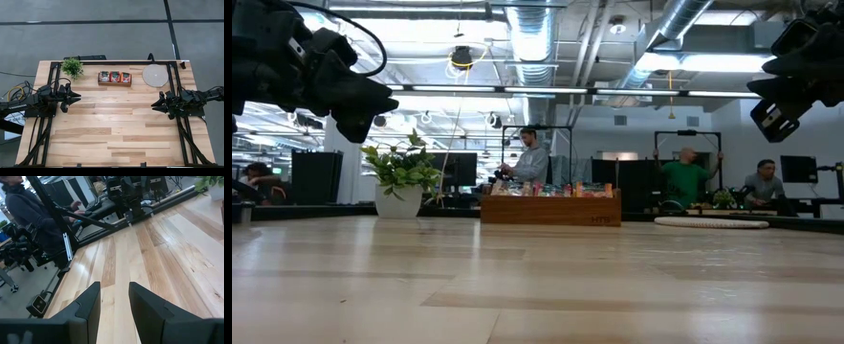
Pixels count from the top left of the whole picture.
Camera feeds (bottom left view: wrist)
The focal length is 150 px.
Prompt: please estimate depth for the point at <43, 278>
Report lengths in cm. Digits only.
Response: 306.3

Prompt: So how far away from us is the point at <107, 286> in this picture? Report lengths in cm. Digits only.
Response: 41.5

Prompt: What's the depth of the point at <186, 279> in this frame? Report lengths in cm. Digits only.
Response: 31.8

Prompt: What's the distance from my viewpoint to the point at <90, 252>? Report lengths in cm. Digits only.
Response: 68.1

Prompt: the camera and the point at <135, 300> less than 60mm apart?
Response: no

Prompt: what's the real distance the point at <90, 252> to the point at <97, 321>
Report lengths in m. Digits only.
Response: 0.606

